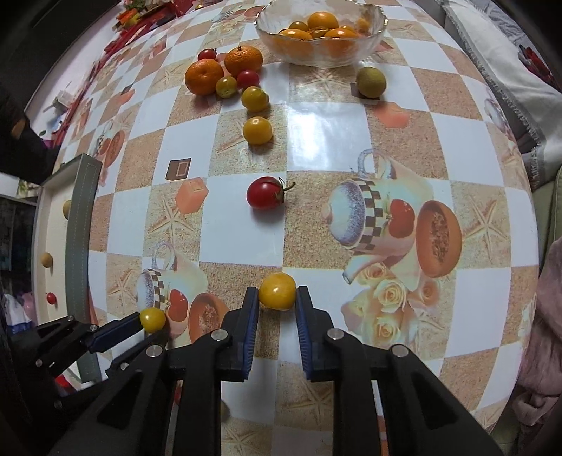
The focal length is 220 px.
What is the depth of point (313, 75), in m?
0.152
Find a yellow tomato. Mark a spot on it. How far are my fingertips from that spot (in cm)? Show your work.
Where the fingertips would meet: at (277, 299), depth ≈ 12.9 cm
Yellow tomato: at (278, 288), depth ≈ 11.0 cm
Forward = object depth - fingertip depth = 11.0 - 12.9 = -1.9 cm
Right of the fingertips ≈ 0.0 cm
Down from the fingertips ≈ -1.1 cm
Straight-line distance = sqrt(forward^2 + right^2 + down^2) = sqrt((-1.9)^2 + 0.0^2 + (-1.1)^2) = 2.2 cm
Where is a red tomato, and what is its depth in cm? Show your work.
Pixel: (266, 192)
Opposite edges: (248, 189), (283, 197)
Span in the image = sqrt((283 - 248)^2 + (197 - 189)^2) = 36 px
True span ≈ 2.3 cm
Depth = focal length * true span / span in the image = 220 * 2.3 / 36 = 14.1 cm
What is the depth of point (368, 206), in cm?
13.0
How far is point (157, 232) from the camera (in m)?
0.163
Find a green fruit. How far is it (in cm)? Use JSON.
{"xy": [371, 81], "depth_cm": 12.0}
